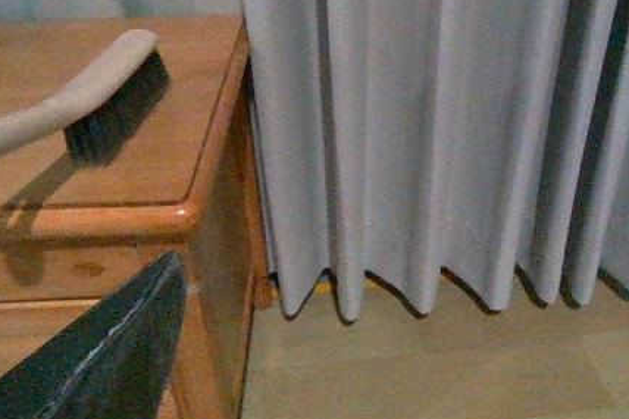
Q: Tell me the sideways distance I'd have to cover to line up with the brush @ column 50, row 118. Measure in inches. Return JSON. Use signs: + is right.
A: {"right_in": -8.7}
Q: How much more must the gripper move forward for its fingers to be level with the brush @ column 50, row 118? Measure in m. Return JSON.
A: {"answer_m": 0.265}
